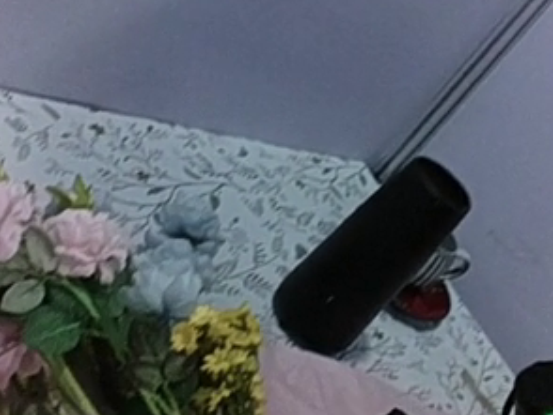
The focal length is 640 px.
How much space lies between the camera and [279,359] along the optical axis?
60.2cm

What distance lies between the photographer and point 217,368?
1.406 feet

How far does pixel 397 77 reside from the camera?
918 mm

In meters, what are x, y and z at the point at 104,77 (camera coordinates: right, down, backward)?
(-0.192, -0.140, -0.684)

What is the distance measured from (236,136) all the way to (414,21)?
0.949 feet

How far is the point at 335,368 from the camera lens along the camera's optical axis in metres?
0.62

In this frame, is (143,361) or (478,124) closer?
(143,361)

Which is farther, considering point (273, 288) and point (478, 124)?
point (478, 124)

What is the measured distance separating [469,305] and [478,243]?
9.9 centimetres

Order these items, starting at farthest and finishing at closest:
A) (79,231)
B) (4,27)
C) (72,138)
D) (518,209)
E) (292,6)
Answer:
(518,209)
(292,6)
(72,138)
(4,27)
(79,231)

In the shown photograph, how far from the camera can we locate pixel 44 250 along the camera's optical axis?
0.38 m

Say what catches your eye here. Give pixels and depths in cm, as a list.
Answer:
- flowers (27, 286): 37.5 cm
- vase (371, 256): 57.7 cm

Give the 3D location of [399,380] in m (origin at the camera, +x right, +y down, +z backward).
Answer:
(0.131, 0.192, -0.679)

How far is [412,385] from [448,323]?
16.8cm

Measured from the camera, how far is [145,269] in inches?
18.71

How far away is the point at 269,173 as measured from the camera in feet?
2.76

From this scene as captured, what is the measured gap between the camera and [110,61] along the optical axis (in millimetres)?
672

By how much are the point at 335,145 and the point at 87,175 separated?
0.45m
